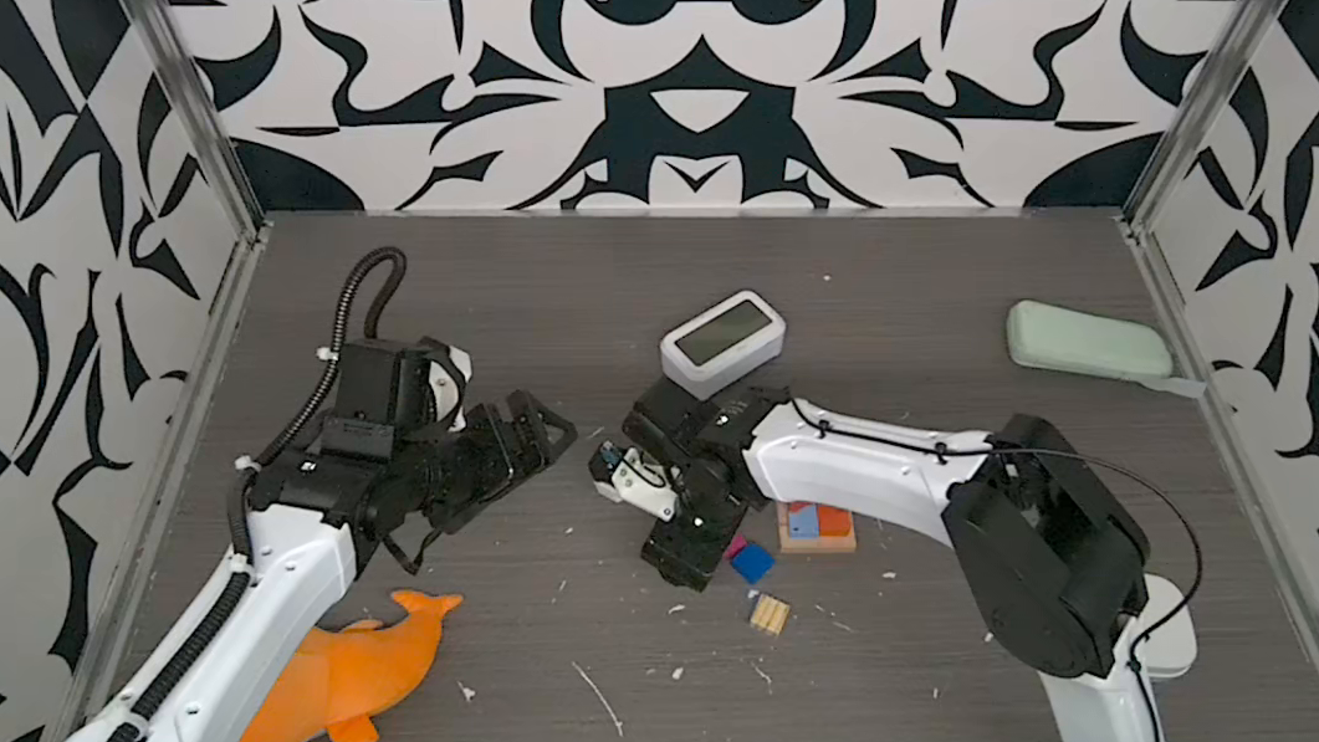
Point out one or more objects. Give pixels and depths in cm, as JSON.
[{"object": "small natural wood cube", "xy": [768, 614], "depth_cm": 88.3}, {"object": "pale green case", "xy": [1042, 336], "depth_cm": 108.3}]
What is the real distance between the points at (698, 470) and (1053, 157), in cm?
76.8
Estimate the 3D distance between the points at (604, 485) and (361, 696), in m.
0.27
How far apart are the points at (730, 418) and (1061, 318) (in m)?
0.56
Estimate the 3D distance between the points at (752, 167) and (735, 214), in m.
0.09
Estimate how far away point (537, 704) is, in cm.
84.6
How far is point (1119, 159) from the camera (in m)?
1.21
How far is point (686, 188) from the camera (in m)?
1.26
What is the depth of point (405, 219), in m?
1.26
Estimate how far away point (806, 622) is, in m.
0.89
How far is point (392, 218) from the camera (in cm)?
126.6
